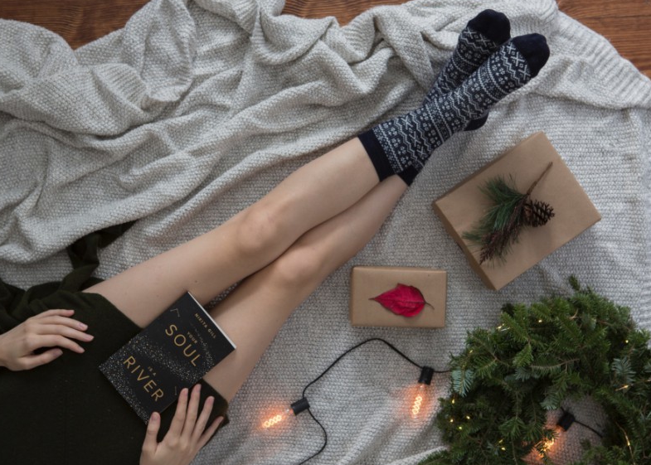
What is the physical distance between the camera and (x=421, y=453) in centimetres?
114

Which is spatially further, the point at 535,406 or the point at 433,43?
the point at 433,43

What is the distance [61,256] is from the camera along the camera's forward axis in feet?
3.79

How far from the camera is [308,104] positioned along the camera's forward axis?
1.19 m

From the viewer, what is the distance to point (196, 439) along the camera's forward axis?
984 mm

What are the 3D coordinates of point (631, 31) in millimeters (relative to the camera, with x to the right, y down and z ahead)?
(719, -473, 1259)

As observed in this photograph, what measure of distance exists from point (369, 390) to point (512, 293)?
0.39 meters

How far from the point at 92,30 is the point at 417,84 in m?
0.76

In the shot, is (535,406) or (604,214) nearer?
(535,406)

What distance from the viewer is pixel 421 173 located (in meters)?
1.21

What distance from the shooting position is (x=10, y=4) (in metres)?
1.22

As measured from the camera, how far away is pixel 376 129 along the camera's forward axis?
1114 mm

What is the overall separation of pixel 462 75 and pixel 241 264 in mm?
624

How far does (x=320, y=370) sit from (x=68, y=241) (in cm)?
61

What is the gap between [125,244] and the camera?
1.16 metres

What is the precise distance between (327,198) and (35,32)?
0.74 metres

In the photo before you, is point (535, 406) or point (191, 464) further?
point (191, 464)

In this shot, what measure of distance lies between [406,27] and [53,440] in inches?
41.6

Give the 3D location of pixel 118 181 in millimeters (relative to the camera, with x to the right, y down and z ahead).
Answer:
(-454, -113, 1169)

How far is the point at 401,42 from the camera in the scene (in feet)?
3.81

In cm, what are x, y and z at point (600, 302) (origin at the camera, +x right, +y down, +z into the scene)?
(52, 13, 101)
